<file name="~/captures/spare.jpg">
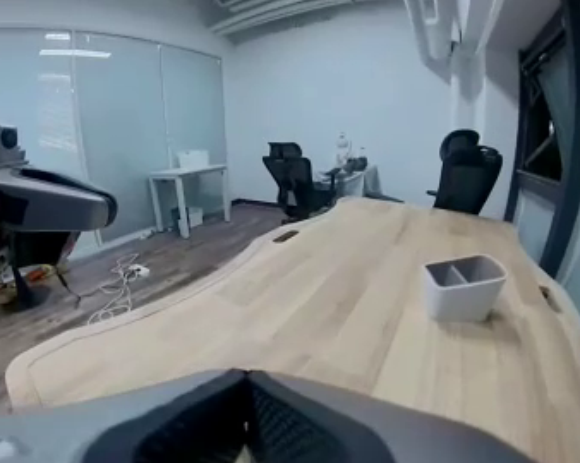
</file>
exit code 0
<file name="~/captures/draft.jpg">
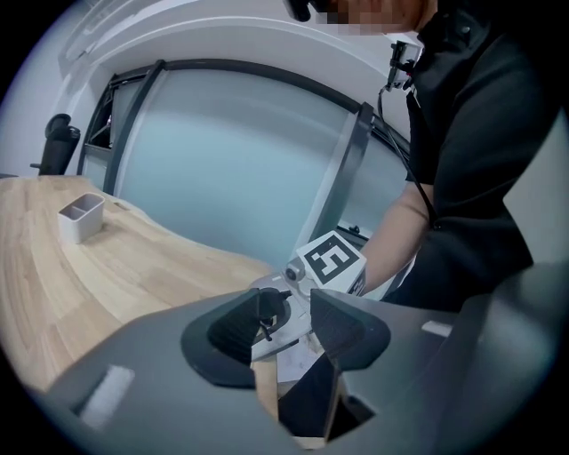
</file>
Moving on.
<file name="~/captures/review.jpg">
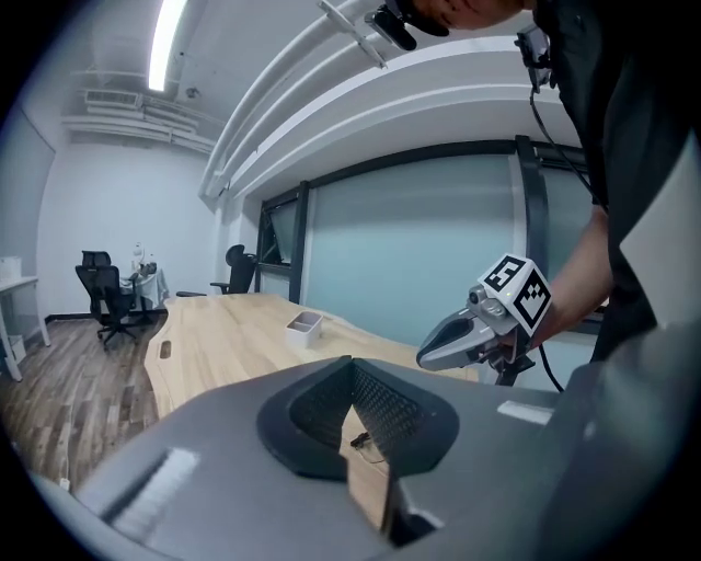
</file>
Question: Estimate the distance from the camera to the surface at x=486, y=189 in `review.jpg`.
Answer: 0.69 m.

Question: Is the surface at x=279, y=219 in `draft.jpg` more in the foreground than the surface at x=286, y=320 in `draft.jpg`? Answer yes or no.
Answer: No.

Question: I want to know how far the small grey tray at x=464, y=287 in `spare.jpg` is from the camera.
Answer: 0.37 m.

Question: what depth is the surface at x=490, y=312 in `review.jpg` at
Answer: 0.17 m.

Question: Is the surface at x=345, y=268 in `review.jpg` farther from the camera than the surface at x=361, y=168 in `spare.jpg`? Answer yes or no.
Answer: No.

